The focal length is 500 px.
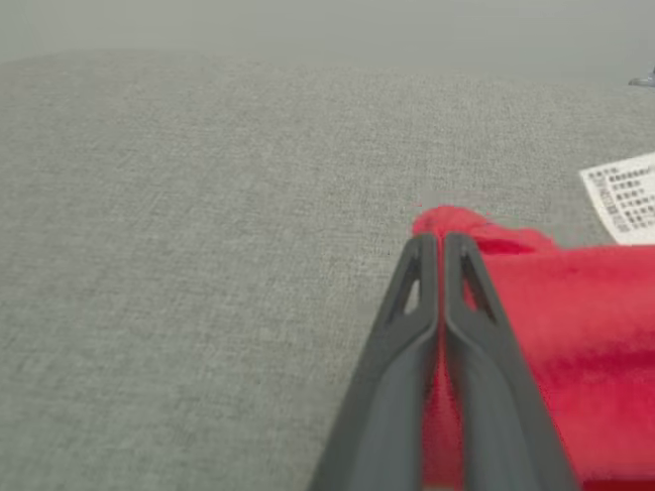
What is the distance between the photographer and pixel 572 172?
214 mm

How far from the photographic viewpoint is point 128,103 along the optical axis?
0.996 feet

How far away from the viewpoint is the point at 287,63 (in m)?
0.33

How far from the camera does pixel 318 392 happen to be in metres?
0.15

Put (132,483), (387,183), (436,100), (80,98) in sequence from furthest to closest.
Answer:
(80,98) > (436,100) > (387,183) > (132,483)

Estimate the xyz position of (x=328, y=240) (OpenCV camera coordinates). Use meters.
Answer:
(0.001, -0.002, 0.197)

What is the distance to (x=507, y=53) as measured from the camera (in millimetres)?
555

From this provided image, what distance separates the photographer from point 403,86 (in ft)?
0.97

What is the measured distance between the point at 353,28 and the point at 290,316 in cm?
50.7

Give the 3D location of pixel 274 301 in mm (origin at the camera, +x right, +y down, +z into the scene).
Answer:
(-17, 19, 179)

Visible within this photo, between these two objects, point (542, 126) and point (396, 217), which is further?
point (542, 126)

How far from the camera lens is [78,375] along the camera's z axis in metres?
0.17

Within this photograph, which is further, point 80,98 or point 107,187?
point 80,98

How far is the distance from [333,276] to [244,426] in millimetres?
57

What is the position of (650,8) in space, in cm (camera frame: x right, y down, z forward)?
(35.3, -26.6, 46.9)

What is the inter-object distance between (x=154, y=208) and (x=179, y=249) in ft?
0.10

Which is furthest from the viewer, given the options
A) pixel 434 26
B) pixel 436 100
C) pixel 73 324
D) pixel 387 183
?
pixel 434 26

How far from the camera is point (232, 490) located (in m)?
0.14

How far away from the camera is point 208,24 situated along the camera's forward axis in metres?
0.64

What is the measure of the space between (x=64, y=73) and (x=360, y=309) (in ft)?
0.94

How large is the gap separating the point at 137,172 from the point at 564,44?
1.636ft

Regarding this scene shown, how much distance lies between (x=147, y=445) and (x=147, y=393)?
0.63 inches

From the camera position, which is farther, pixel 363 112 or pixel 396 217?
pixel 363 112
